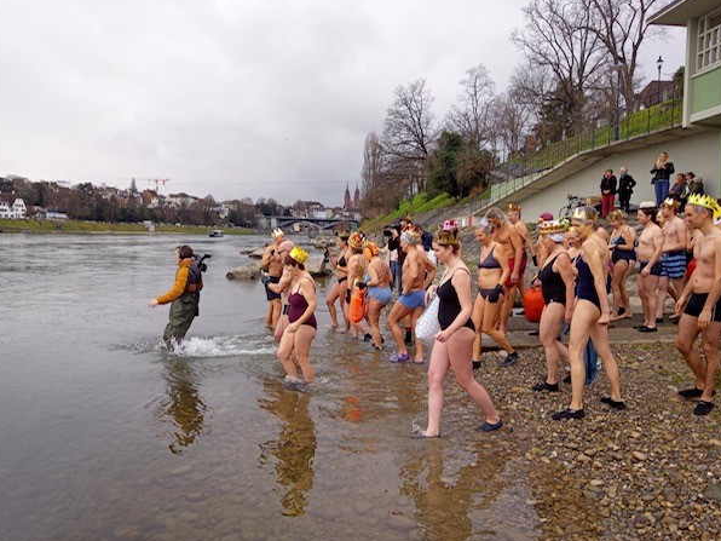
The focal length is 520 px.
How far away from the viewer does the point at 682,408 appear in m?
4.94

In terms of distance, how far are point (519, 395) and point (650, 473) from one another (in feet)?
6.14

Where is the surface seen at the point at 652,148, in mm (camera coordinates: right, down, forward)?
(9950, -4164, 17755)

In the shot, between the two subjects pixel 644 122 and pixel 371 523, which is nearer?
pixel 371 523

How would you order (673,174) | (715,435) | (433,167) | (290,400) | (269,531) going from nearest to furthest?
(269,531) < (715,435) < (290,400) < (673,174) < (433,167)

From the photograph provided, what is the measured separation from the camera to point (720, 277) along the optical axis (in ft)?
14.8

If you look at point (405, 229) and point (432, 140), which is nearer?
point (405, 229)

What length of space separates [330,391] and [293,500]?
2580 mm

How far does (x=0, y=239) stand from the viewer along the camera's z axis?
217 feet

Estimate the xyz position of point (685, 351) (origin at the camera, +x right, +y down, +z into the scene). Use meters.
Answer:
(3.04, 0.76, 4.89)

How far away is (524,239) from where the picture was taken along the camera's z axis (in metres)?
7.34

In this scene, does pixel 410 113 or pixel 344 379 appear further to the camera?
pixel 410 113

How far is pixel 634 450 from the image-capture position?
14.0 ft

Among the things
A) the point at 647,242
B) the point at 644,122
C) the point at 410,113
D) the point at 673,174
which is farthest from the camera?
the point at 410,113

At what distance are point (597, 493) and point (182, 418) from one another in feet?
13.6

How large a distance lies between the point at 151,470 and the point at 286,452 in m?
1.15

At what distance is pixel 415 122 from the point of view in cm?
5286

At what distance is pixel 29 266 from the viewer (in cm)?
2747

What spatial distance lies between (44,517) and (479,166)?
3996cm

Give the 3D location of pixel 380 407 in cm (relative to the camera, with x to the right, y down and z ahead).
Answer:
(23, 154, 589)

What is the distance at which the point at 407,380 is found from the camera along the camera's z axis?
6928 millimetres

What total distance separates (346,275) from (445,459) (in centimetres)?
609

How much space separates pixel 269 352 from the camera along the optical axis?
8.84m
